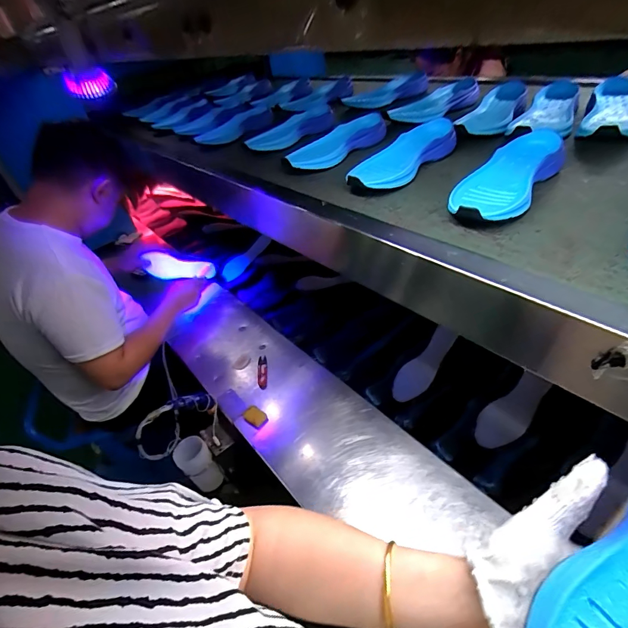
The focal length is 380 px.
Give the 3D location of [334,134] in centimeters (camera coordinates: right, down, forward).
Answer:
(4.3, -38.0, 80.4)

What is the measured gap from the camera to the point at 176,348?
112.0cm

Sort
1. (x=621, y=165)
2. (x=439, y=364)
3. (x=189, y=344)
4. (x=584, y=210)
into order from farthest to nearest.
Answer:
(x=189, y=344), (x=439, y=364), (x=621, y=165), (x=584, y=210)

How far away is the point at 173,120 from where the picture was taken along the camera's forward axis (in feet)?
4.409

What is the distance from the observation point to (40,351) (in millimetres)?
940

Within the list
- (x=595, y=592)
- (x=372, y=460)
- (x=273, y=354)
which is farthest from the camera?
(x=273, y=354)

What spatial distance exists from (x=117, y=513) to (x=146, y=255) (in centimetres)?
115.0

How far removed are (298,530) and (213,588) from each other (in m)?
0.108

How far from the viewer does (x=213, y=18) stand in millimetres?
356

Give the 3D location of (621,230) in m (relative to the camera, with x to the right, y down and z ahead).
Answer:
(0.347, -0.094, 0.428)

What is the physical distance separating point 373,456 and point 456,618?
46.7 cm

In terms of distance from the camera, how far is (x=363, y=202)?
0.611 meters

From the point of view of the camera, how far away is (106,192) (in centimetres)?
98.6

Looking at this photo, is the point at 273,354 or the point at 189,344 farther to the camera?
the point at 189,344

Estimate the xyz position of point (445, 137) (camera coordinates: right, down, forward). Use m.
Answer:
(0.230, -0.308, 0.665)

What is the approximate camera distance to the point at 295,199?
2.153 feet

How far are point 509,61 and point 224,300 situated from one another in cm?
142.3

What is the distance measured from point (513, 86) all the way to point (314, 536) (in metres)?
0.965

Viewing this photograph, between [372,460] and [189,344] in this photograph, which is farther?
[189,344]

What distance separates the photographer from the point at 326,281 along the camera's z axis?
109.8 cm

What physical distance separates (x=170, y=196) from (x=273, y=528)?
1984mm

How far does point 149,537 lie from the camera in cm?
22.8
